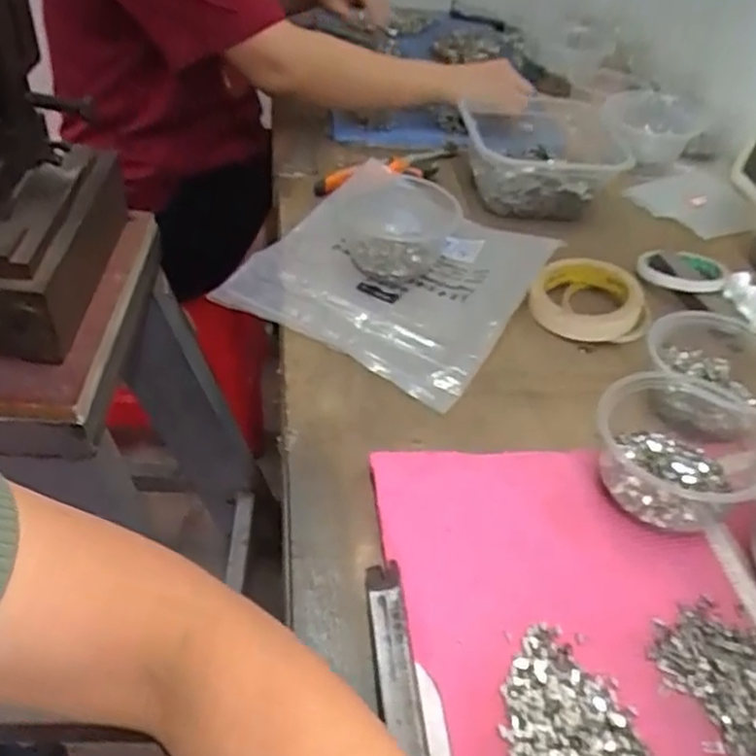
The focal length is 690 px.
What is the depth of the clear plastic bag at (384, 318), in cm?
65.3
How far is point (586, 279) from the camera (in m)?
0.635
